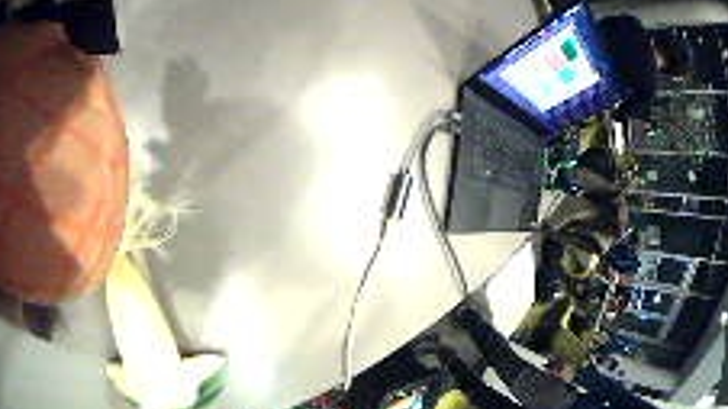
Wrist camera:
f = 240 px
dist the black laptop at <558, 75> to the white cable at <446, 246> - 36 cm
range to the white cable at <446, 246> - 39 cm
